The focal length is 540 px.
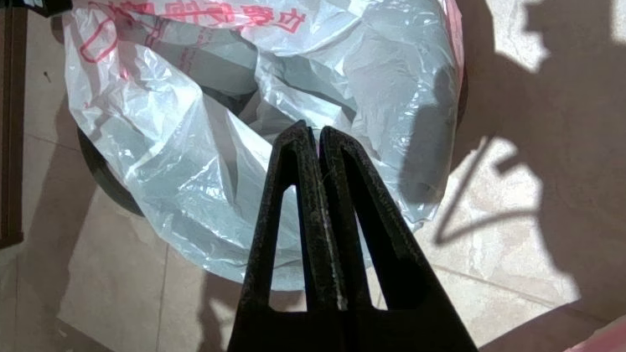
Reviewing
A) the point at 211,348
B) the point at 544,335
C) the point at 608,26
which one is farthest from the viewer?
the point at 211,348

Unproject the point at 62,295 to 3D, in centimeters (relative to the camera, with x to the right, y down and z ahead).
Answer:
(-41.9, 19.9, 87.8)

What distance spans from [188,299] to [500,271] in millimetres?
424

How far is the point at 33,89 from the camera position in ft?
2.680

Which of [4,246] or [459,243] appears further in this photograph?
[4,246]

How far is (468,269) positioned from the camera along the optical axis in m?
0.597

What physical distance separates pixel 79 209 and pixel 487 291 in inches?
23.81

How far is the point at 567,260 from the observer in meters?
0.556

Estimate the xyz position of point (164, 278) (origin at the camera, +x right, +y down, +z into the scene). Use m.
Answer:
(-0.217, 0.149, 0.777)

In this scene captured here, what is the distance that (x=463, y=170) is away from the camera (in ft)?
1.911

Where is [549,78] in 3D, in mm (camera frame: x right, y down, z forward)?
(228, -95, 530)

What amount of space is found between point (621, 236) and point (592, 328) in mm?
99

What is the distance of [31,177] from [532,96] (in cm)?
75.3

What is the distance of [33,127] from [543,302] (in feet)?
2.504

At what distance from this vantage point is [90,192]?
0.807 m

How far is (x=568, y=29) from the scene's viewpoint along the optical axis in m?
0.515

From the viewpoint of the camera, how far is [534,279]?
57.2 cm

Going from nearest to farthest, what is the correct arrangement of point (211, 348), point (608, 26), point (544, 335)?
point (608, 26) < point (544, 335) < point (211, 348)

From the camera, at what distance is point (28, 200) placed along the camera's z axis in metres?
0.869

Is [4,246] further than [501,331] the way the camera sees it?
Yes

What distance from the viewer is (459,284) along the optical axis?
1.985 feet

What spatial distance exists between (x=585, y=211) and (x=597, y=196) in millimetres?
18

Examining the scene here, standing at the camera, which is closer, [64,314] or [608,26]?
[608,26]
